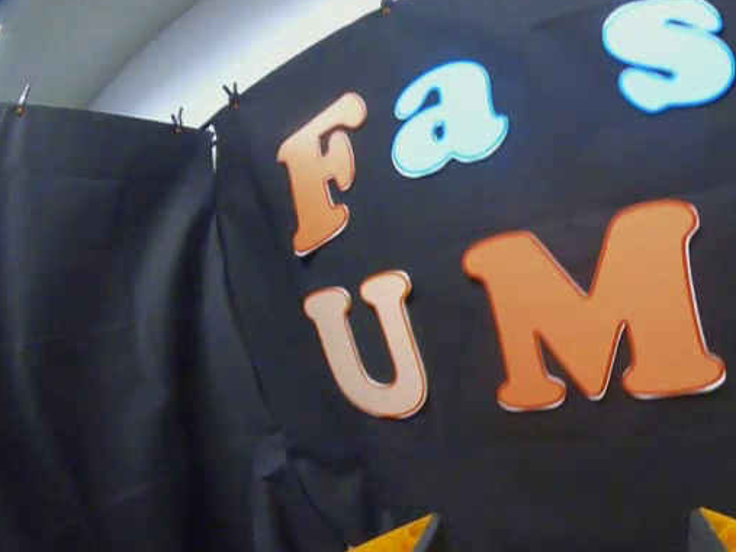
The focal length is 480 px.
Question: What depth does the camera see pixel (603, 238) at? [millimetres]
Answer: roughly 609 millimetres

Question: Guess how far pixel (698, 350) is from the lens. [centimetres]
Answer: roughly 51.8 centimetres

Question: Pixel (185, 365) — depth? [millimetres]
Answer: roughly 1158 millimetres

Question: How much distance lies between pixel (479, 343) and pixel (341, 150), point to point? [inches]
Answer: roughly 20.8 inches

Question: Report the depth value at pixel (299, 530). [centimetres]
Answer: roughly 109.9 centimetres

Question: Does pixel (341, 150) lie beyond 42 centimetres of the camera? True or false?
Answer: true

